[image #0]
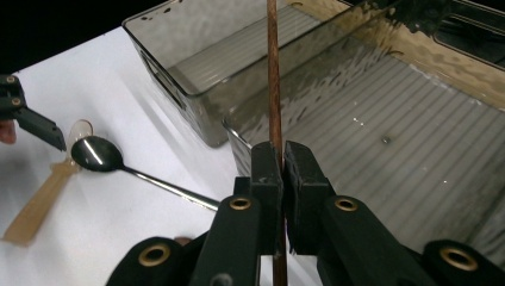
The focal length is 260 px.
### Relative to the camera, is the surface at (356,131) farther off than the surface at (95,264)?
Yes

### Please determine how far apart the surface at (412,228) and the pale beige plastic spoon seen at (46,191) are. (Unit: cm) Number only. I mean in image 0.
32.2

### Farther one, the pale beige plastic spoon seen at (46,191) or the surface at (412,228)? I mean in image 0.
pale beige plastic spoon seen at (46,191)

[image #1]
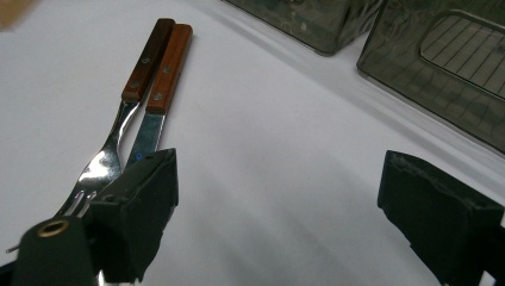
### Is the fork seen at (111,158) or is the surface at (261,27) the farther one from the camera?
surface at (261,27)

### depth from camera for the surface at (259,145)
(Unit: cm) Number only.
15.9

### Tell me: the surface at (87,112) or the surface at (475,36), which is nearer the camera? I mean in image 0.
surface at (475,36)

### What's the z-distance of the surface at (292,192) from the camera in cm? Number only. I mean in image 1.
14.1

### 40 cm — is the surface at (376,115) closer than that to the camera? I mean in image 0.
Yes

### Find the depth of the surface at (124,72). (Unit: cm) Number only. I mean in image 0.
34.9

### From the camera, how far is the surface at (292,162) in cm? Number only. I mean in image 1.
15.2

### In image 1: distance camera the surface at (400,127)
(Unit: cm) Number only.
17.1

